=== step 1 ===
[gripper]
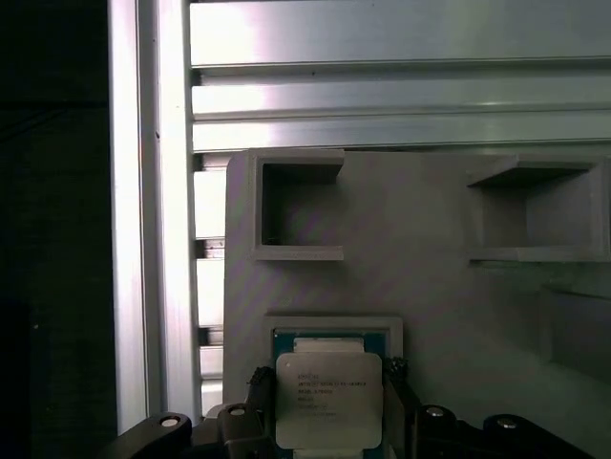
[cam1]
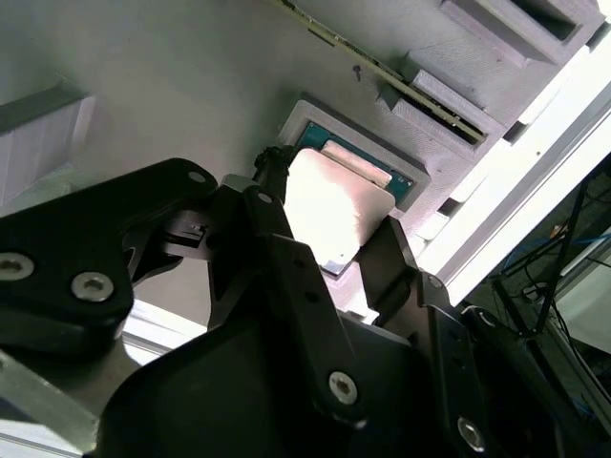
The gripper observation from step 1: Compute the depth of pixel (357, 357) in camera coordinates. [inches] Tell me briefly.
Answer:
Close to 5.9 in.
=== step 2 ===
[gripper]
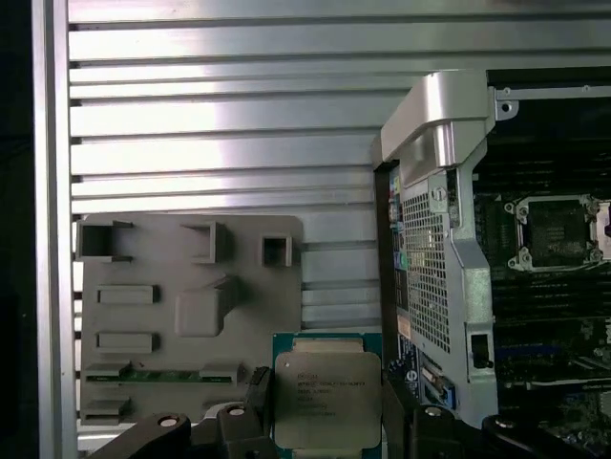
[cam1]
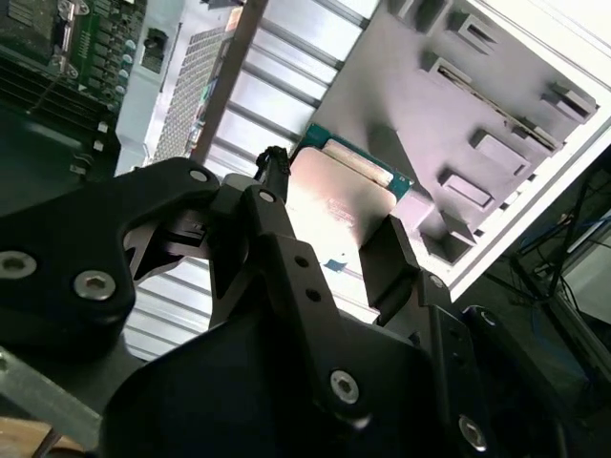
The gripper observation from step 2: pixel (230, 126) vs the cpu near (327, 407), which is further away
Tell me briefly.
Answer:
Probably pixel (230, 126).
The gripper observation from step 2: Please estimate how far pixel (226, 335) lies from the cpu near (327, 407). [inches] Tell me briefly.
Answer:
Roughly 9.7 in.
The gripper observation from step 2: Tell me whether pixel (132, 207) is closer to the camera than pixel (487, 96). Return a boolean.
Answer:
False
